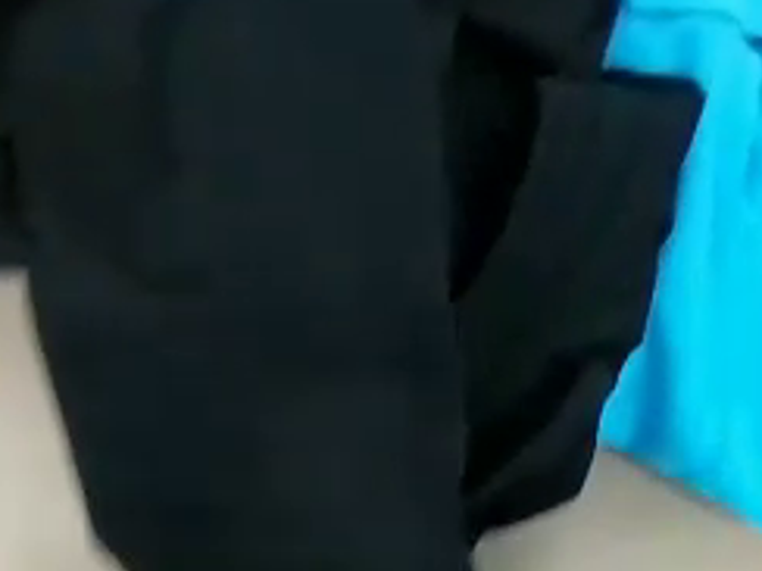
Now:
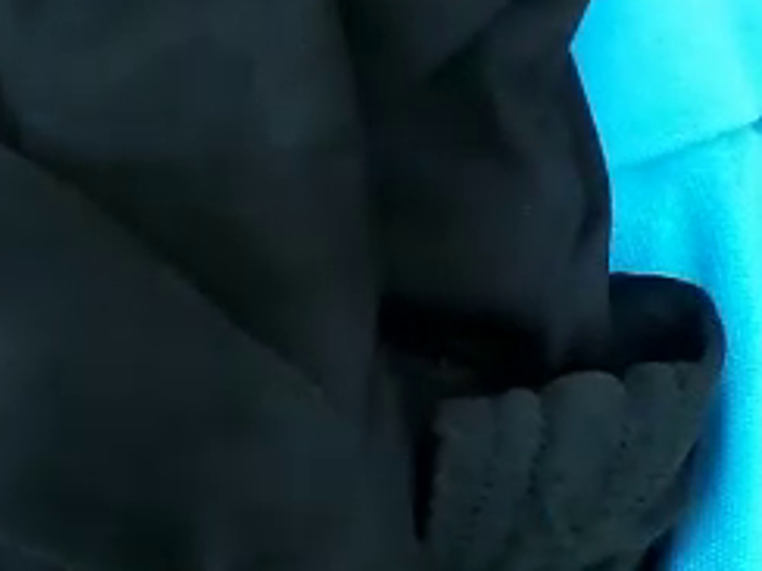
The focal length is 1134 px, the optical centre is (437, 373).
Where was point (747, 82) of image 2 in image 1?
[745, 4]
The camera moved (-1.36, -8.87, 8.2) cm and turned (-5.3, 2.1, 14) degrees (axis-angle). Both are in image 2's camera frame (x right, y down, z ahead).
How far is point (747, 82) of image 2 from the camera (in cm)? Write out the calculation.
In image 1: (745, 4)
Lens distortion: too large to triangulate
Depth by eye ≈ 19.4 cm
